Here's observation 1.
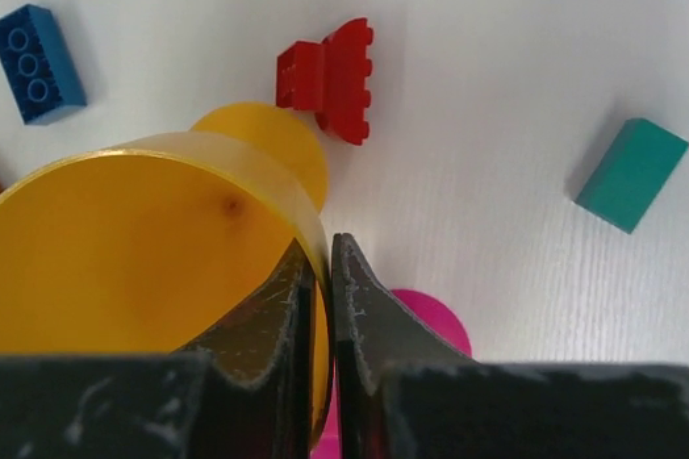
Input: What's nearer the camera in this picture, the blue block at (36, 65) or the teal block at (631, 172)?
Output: teal block
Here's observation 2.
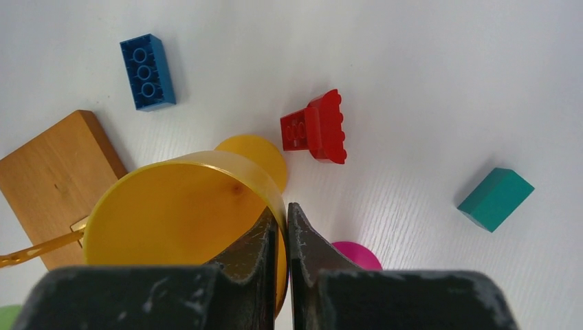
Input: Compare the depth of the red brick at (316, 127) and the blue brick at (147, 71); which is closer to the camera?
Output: red brick
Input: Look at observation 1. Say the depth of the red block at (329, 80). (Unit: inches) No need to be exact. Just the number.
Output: 11
